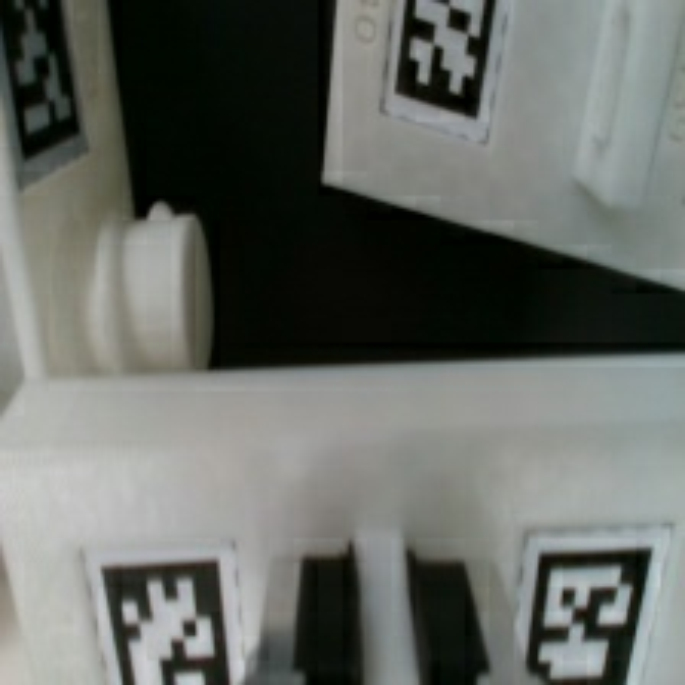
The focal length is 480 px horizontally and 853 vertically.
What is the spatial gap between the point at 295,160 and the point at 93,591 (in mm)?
77

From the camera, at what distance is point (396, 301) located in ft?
0.445

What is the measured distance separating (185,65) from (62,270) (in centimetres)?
4.5

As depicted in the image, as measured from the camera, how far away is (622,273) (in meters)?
0.133

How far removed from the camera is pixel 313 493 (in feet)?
0.225

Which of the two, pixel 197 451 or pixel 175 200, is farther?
pixel 175 200

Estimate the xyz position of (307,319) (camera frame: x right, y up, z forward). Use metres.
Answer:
(-0.011, 0.003, 0.137)

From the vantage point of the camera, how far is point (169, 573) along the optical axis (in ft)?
0.233

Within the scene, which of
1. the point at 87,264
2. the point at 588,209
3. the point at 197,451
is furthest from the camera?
the point at 588,209

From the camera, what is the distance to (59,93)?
0.321 feet

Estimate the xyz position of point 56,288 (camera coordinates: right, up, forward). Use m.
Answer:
(-0.055, 0.005, 0.092)

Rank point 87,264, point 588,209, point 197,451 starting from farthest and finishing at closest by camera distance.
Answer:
point 588,209, point 87,264, point 197,451

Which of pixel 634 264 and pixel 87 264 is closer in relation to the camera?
pixel 87 264

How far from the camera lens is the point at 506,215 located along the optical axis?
0.399 feet

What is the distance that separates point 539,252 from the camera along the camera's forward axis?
133mm

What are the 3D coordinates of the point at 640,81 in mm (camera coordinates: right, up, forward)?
(60, 29, 99)

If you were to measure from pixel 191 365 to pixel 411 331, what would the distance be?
64 millimetres

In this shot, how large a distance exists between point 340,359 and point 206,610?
0.073m

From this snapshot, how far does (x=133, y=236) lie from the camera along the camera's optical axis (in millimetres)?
98

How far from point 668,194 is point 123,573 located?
0.419 ft

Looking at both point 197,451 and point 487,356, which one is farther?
point 487,356

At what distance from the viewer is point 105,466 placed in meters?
0.066
